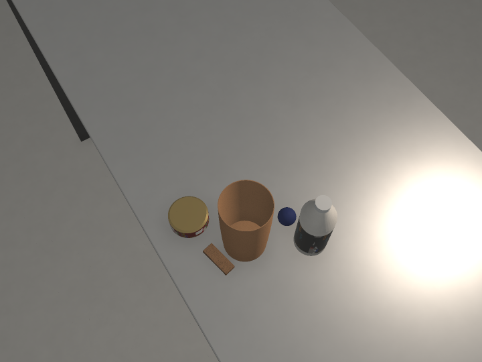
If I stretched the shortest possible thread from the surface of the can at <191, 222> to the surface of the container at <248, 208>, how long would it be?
0.038 metres.
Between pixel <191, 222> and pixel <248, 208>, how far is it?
0.122 metres.
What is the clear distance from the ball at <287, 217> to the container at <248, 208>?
0.034 metres.
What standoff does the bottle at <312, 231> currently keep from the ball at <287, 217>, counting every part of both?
0.012 metres.
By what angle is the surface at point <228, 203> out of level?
89 degrees.
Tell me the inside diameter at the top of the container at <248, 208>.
0.099 metres.
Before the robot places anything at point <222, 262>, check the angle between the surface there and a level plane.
0 degrees.
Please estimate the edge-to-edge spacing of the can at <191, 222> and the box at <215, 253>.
0.032 metres.
